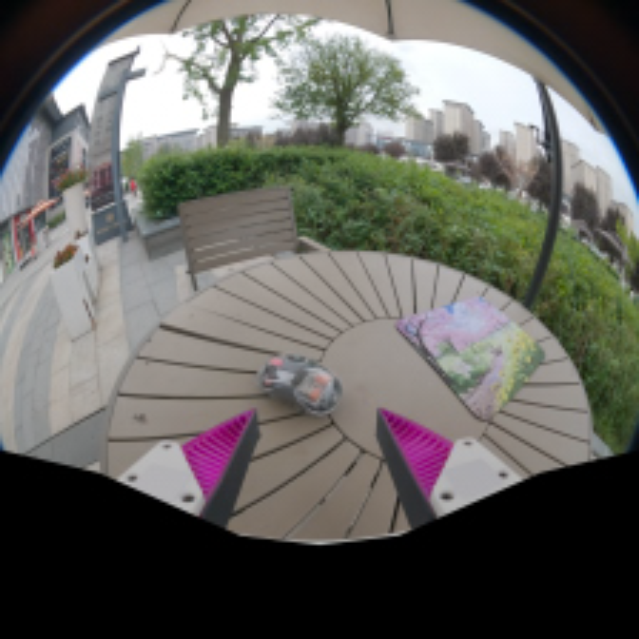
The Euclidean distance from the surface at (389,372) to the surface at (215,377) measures 9.0 inches.
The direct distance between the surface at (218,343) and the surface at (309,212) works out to 89.2 inches.
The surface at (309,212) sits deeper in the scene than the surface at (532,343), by 77.7 inches.
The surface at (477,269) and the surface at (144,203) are 154.9 inches apart.
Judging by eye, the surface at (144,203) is 100.9 inches from the camera.
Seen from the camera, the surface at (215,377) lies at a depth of 11.6 inches.
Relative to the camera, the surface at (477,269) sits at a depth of 54.5 inches.
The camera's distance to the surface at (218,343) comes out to 13.6 inches.
